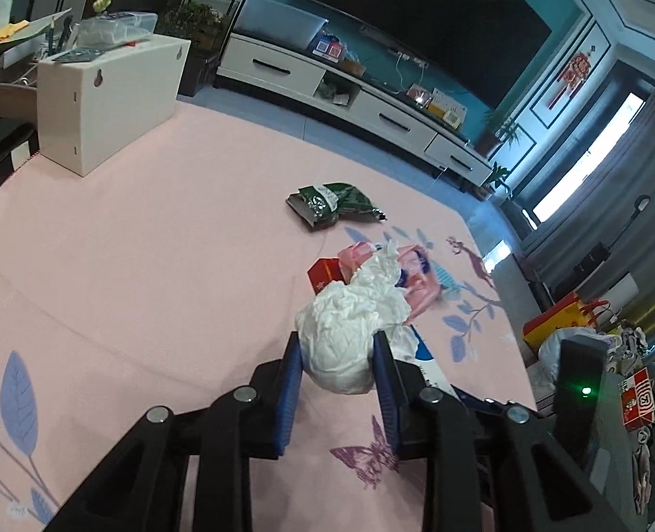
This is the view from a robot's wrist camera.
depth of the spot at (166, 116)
Somewhere near 31.8 cm.

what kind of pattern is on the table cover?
it has printed blue leaves and a purple-red butterfly.

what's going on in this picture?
a black two-jaw gripper is reaching toward a crumpled white bag or tissue on a pink-covered table, with a tv and a long white cabinet in the background.

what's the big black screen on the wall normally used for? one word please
watching

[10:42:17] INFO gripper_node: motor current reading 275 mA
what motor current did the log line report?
275 mA

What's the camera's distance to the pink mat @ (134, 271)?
Maybe 19.0 cm.

